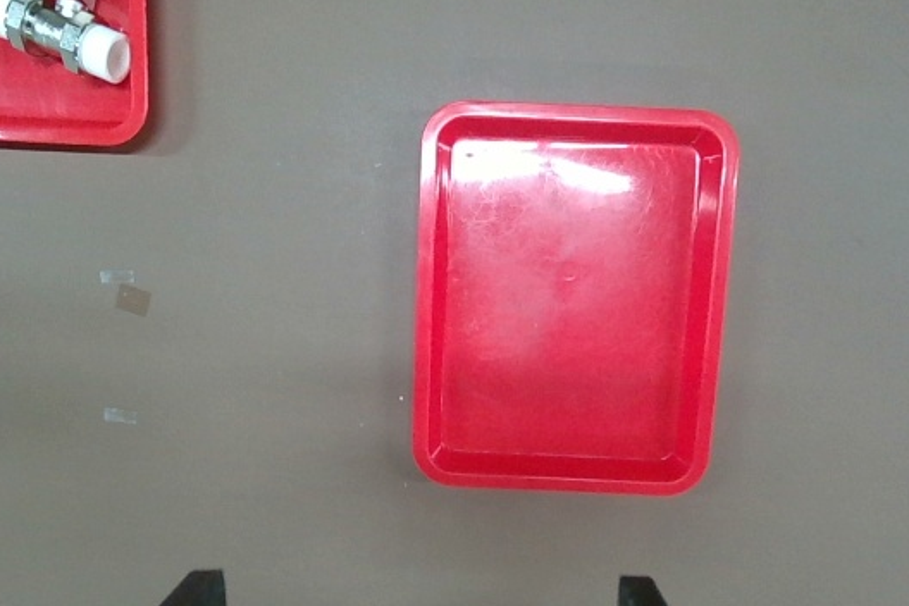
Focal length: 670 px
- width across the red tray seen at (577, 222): 26.0 cm
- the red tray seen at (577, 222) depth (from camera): 58.8 cm
